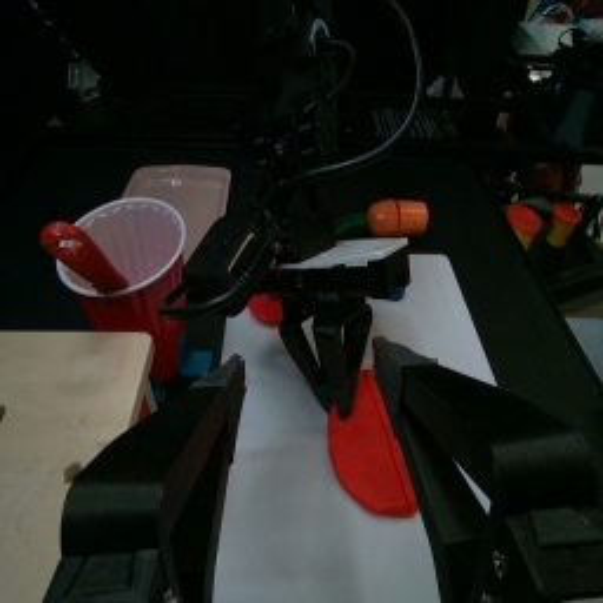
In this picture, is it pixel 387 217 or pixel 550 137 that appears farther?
pixel 550 137

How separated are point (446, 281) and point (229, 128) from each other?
0.45 meters

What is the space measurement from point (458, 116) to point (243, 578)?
768 millimetres

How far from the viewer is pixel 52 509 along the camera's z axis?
0.614ft

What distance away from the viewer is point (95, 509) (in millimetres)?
70

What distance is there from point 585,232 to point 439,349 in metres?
0.69

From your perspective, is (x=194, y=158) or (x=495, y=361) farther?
(x=194, y=158)

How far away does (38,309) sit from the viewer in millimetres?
427

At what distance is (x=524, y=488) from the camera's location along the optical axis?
71 millimetres

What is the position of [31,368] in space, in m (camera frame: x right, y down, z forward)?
(-0.171, 0.031, 0.231)

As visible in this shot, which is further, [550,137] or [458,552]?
[550,137]

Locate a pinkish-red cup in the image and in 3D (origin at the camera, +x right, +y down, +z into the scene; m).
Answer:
[133,257], at (-0.167, -0.034, 0.361)

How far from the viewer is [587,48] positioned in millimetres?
615

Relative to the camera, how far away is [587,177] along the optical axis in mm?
1444

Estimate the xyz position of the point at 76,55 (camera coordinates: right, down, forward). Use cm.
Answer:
(-46.3, -38.3, 74.9)

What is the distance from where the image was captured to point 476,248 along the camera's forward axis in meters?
0.51

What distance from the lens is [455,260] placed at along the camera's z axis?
49.9cm

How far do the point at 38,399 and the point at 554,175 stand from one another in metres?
1.59
